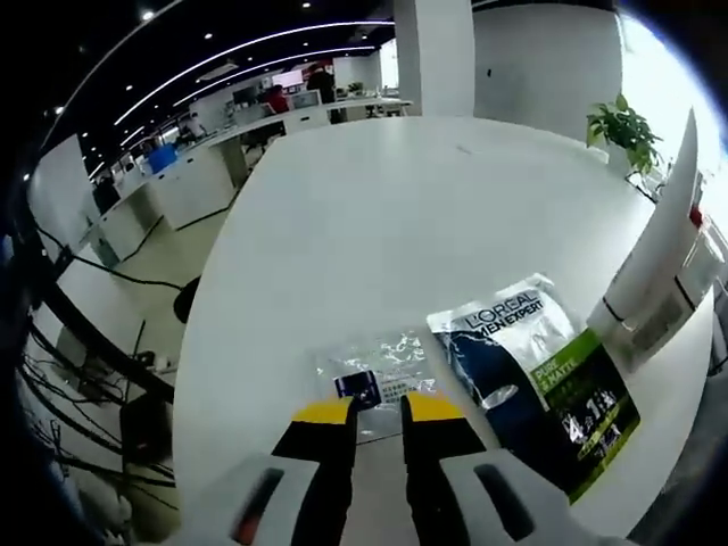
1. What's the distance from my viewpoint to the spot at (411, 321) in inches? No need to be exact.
approx. 6 inches
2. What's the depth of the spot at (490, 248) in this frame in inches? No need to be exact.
approx. 8 inches
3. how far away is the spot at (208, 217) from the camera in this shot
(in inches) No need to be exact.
approx. 80 inches
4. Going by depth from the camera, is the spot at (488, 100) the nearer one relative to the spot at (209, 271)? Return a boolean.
false
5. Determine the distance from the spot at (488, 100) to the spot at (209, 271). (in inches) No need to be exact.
approx. 142 inches
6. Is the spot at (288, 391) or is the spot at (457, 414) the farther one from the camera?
the spot at (288, 391)
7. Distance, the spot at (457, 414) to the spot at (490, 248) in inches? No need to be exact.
approx. 6 inches
